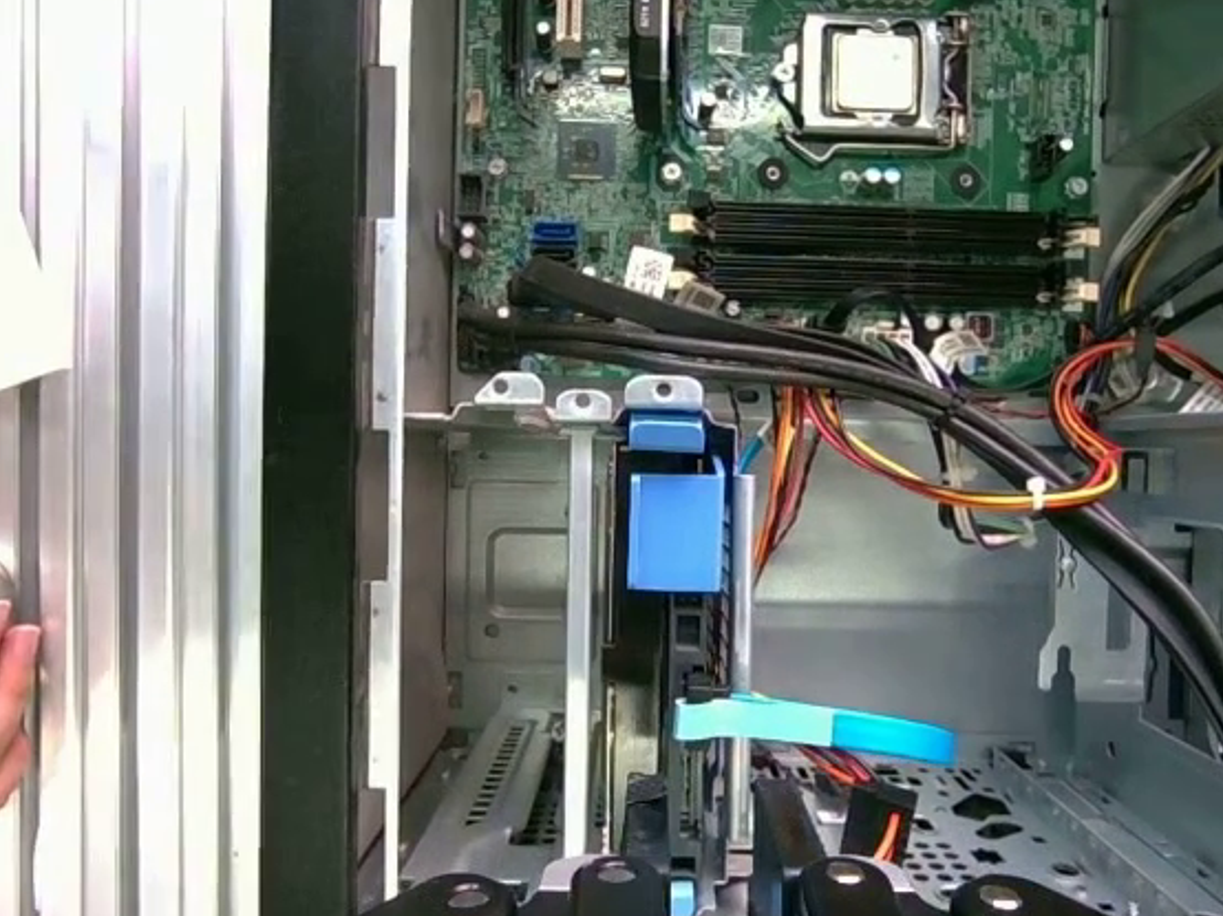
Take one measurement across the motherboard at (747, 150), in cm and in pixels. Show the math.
Physical size ~ 24.8 cm
Edges: (460, 144), (1093, 159)
Size in the image = sqrt((1093 - 460)**2 + (159 - 144)**2) = 633 px
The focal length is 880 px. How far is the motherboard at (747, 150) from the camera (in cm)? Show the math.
Depth = focal length * physical size / size in the image = 880 * 24.8 / 633 = 34.5 cm
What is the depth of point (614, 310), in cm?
26.9
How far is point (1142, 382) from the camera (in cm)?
33.7
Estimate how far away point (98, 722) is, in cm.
35.1
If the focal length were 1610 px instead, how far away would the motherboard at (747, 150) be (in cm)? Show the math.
Depth = focal length * physical size / size in the image = 1610 * 24.8 / 633 = 63.1 cm
